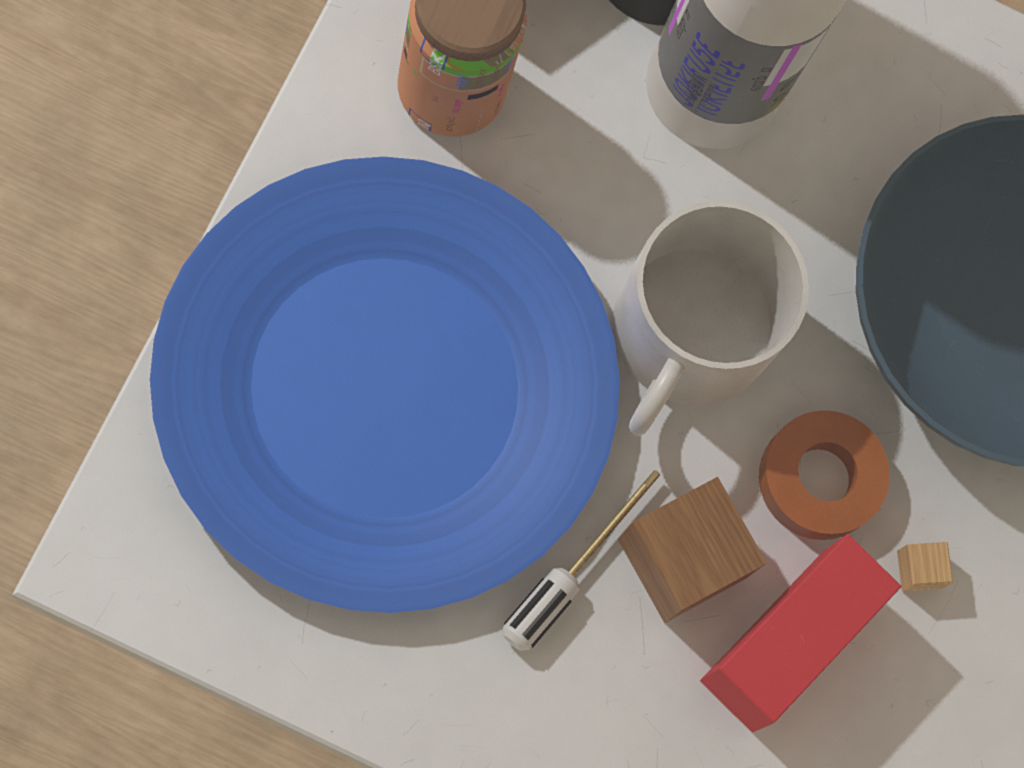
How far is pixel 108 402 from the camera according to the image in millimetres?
2093

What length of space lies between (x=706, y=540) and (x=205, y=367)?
0.275 meters

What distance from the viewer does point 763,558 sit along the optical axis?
3.807ft

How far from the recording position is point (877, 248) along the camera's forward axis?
123.3cm

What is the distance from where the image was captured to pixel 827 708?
1.197 meters

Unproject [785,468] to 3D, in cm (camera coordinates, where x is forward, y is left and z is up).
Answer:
(120.6, -14.4, -4.5)

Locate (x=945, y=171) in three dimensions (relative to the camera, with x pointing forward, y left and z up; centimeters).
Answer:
(124.9, -23.7, 11.6)

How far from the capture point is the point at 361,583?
116.9 centimetres

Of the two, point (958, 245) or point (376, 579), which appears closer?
point (376, 579)

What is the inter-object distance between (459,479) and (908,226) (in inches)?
11.18

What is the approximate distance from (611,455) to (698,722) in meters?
0.148

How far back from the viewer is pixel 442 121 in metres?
1.223

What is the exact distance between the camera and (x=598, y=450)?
3.926 ft

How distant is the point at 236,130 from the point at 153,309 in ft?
0.631

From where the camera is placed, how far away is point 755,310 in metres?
1.241

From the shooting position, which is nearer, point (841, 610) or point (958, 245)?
point (841, 610)
